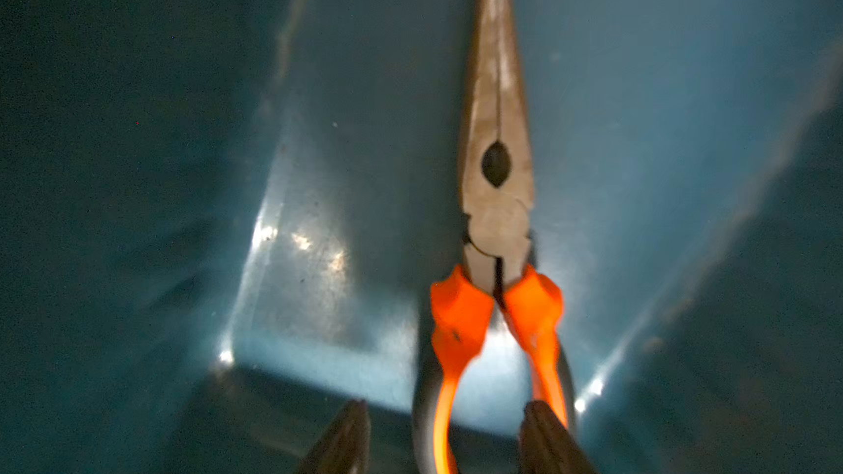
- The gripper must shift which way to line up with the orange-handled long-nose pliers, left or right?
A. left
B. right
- B. right
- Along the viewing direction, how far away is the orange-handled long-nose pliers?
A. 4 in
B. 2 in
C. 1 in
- A. 4 in
